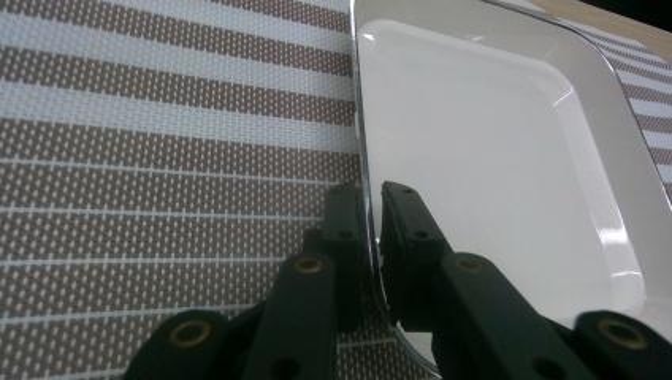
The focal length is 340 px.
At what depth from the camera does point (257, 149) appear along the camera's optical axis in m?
0.111

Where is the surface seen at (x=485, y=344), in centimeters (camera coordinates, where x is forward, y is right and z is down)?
(5.1, 2.3, 2.3)

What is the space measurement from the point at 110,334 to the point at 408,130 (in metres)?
0.109

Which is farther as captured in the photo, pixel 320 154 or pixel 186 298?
pixel 320 154

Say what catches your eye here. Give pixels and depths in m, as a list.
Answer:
- white square plate (490, 159): 0.146 m

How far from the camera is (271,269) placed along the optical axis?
99 mm

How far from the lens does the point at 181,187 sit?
98mm

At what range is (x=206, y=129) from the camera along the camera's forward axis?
10.7 cm

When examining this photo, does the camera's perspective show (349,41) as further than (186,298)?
Yes

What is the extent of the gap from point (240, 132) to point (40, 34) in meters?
0.063

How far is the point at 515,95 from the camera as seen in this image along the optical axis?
0.170 metres

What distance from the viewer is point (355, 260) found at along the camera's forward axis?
71 mm

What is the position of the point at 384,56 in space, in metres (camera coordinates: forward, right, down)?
(0.142, 0.020, -0.055)

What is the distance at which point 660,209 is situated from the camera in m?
0.155

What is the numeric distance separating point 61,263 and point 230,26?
3.64 inches

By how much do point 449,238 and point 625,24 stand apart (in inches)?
12.61

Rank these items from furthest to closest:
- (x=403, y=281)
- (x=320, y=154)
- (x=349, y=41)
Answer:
1. (x=349, y=41)
2. (x=320, y=154)
3. (x=403, y=281)

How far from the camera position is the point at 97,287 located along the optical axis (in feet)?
0.273
